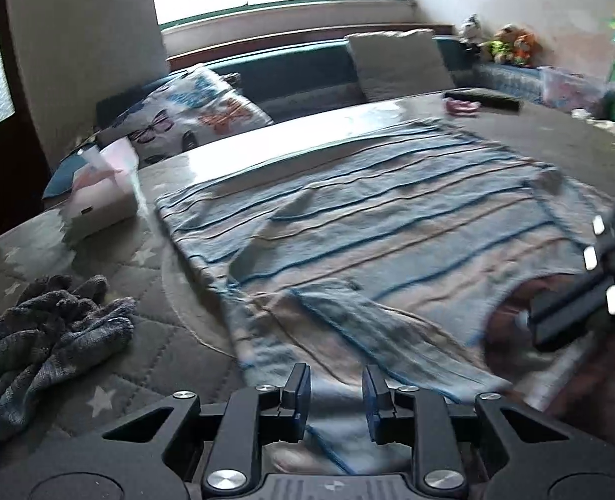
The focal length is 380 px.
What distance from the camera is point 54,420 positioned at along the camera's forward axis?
7.54 inches

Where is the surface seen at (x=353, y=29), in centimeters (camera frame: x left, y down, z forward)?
(-29.4, -158.8, 232.8)

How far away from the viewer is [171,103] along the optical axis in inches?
58.06

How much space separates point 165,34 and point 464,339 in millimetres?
2611

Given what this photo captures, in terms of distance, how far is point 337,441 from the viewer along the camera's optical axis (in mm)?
153

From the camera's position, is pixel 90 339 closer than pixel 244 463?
No

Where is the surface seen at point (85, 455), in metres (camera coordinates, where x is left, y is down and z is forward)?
(0.048, 0.041, 0.059)

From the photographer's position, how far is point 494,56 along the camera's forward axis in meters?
2.052

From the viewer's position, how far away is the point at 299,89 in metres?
1.909

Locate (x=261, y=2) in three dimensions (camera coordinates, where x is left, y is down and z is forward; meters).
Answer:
(0.377, -1.861, 2.346)

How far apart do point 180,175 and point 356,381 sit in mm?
422

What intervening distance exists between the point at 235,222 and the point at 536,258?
10.64 inches

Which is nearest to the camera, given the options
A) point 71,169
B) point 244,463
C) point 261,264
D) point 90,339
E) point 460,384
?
point 244,463

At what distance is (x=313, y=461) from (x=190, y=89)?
169.3 centimetres

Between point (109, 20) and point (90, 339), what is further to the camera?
point (109, 20)

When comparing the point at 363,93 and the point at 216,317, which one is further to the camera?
the point at 363,93

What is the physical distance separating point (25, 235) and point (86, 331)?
36.0 cm

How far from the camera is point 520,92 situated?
1887mm

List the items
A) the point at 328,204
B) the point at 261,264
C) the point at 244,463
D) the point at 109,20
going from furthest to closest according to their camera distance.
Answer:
the point at 109,20 > the point at 328,204 > the point at 261,264 > the point at 244,463

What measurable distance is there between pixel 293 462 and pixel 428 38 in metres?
2.424

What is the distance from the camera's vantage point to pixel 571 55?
160.3 centimetres

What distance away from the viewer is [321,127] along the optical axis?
1.925ft

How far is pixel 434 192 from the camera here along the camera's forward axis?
0.361 metres
